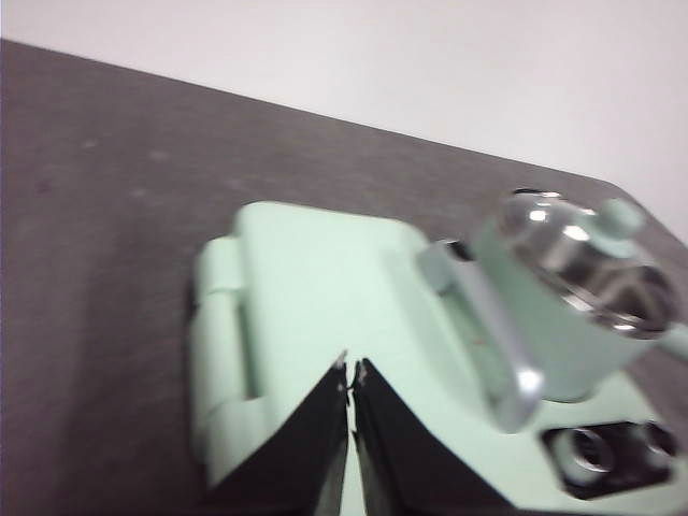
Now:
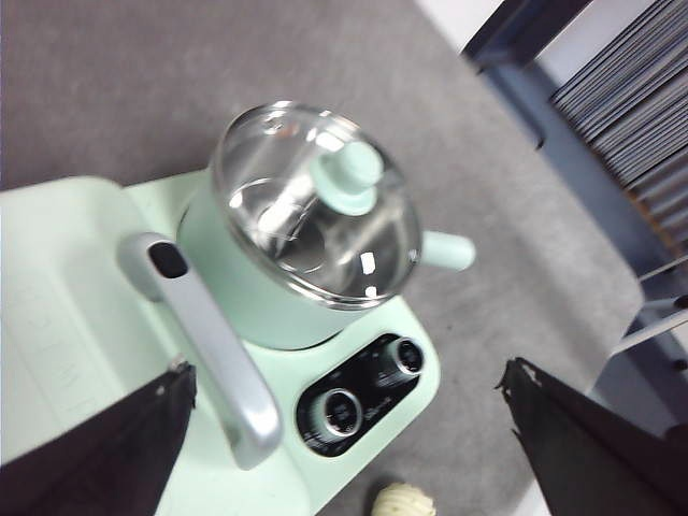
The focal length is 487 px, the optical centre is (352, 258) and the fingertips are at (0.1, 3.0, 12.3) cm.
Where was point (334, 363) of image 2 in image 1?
[582, 423]
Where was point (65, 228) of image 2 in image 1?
[382, 241]
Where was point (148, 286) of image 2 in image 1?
[440, 276]
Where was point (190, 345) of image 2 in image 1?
[470, 320]
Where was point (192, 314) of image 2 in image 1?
[477, 289]
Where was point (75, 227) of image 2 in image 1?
[390, 243]
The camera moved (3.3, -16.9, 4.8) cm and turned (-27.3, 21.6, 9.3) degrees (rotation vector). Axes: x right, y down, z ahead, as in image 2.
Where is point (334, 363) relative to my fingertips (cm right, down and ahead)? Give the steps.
Match in image 1: (582, 423)
Lens distortion: small
Corrected for the turn = (582, 423) rotated by (27.3, -21.6, -9.3) degrees = (380, 158)
Parallax in y = 158 − 363 = -205 px
Pixels from centre = 158 − 258 = -100 px
Depth = (focal length × move down − pixels from centre × move ahead) ÷ parallax = (487 × (-16.9) − (-100) × 4.8) ÷ (-205) = (-8230.3 − (-480)) ÷ (-205) = -7750.3 ÷ (-205) = 37.8 cm
Right of the camera = (x − centre x) × depth ÷ focal length = (334 − 352) × 37.8 ÷ 487 = -1.4 cm
Down from the camera = (y − centre y) × depth ÷ focal length = (363 − 258) × 37.8 ÷ 487 = 8.1 cm
Offset = (right, down, depth) − fingertips = (-1.4, 8.1, 37.8) − (0.1, 3.0, 12.3) = (-1.5, 5.1, 25.5) cm
If I closed now, would that point be between the fingertips? no
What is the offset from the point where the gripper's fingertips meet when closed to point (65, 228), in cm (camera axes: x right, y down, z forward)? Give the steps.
Match in image 1: (382, 241)
Lens distortion: small
Corrected for the turn = (382, 241) rotated by (27.3, -21.6, -9.3) degrees = (154, -15)
Parallax in y = -15 − 228 = -243 px
Pixels from centre = -15 − 258 = -273 px
Depth = (focal length × move down − pixels from centre × move ahead) ÷ parallax = (487 × (-16.9) − (-273) × 4.8) ÷ (-243) = (-8230.3 − (-1310.4)) ÷ (-243) = -6919.9 ÷ (-243) = 28.5 cm
Right of the camera = (x − centre x) × depth ÷ focal length = (65 − 352) × 28.5 ÷ 487 = -16.8 cm
Down from the camera = (y − centre y) × depth ÷ focal length = (228 − 258) × 28.5 ÷ 487 = -1.8 cm
Offset = (right, down, depth) − fingertips = (-16.8, -1.8, 28.5) − (0.1, 3.0, 12.3) = (-16.9, -4.8, 16.2) cm
If I closed now, would that point be between the fingertips? no
